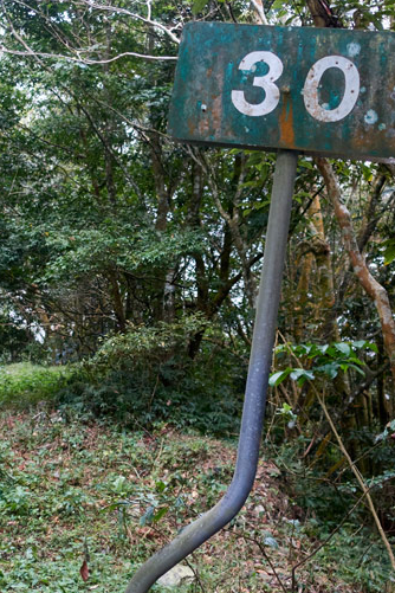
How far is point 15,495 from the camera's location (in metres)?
4.89

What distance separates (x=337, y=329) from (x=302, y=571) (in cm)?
176

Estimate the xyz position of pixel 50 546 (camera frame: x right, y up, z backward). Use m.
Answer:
(-0.88, -1.48, -4.35)

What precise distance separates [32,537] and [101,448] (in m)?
1.82

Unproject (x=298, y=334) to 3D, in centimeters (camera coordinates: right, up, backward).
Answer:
(84, -32, -629)

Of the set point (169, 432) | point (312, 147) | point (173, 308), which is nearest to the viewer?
point (312, 147)

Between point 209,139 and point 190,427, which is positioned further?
point 190,427

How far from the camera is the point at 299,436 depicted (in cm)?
583

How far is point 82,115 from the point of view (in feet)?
26.9

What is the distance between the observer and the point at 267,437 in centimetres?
605

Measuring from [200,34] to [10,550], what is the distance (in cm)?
346

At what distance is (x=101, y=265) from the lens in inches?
287

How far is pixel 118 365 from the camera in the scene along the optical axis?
724 centimetres

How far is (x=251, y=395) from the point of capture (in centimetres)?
160

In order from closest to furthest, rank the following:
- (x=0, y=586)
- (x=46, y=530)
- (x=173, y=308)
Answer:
(x=0, y=586), (x=46, y=530), (x=173, y=308)

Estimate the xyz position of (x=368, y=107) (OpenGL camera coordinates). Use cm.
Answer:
(35, 40, -157)

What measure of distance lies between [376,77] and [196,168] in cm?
623

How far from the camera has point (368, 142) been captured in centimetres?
157

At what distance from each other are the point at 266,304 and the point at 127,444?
15.9 ft

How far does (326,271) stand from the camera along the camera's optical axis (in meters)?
6.41

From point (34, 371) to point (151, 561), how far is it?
9.35m

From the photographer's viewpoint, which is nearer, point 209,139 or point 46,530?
point 209,139
